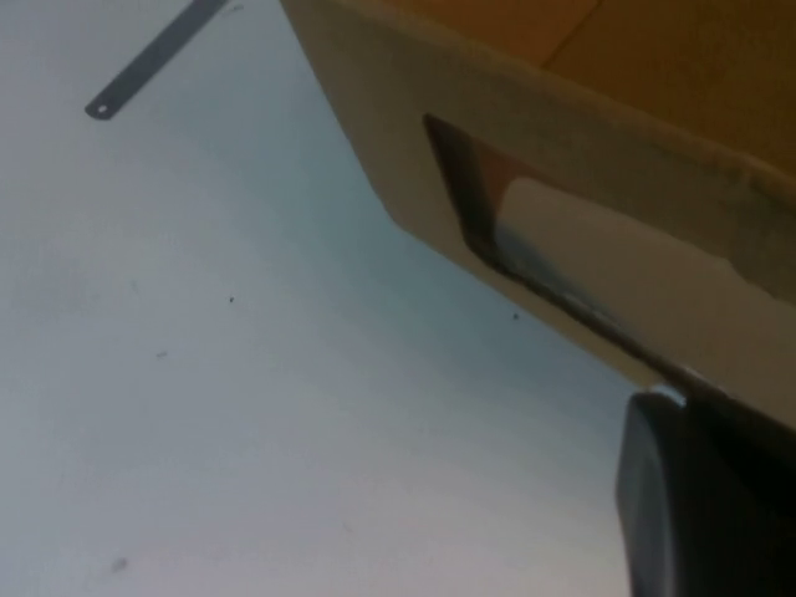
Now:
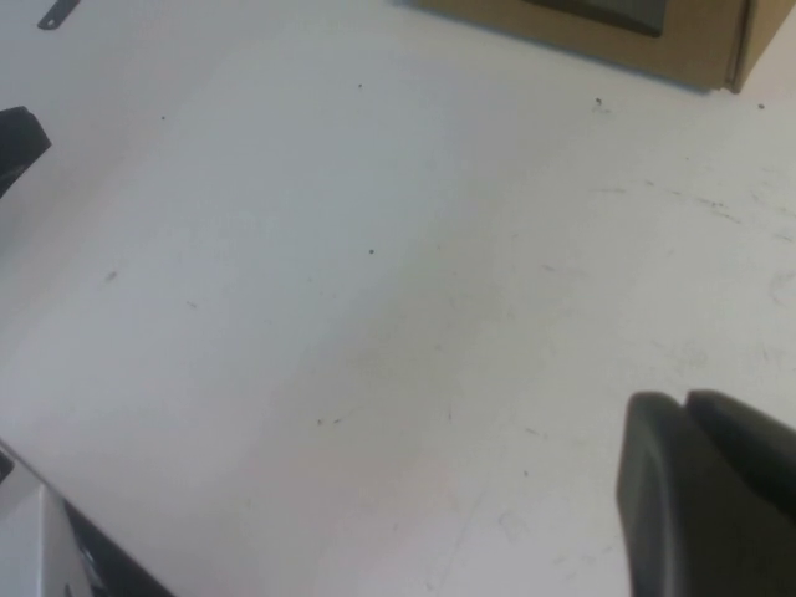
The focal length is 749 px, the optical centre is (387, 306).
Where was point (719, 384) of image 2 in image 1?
out of view
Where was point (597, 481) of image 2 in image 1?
out of view
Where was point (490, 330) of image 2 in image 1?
out of view
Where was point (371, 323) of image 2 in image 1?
out of view
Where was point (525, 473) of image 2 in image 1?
out of view
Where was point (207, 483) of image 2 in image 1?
out of view
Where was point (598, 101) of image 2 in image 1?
out of view
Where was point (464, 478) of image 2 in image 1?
out of view
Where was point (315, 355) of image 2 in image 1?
out of view
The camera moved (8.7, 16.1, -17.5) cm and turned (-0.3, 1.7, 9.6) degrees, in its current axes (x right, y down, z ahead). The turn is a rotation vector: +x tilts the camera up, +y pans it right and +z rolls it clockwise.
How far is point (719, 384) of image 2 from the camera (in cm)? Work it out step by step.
In image 1: out of view, so can't triangulate
Depth ~ 41.6 cm
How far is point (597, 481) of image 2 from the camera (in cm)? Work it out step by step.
In image 1: out of view, so can't triangulate
Depth ~ 40.2 cm
